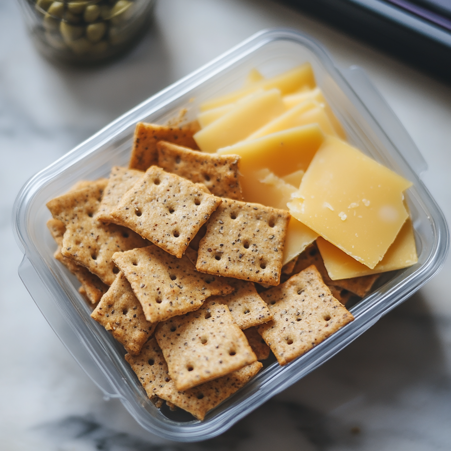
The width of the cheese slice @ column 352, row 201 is 4.4 centimetres.
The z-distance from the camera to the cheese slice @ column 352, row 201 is 30.7 centimetres.
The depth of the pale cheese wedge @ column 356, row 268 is 30.6 centimetres.
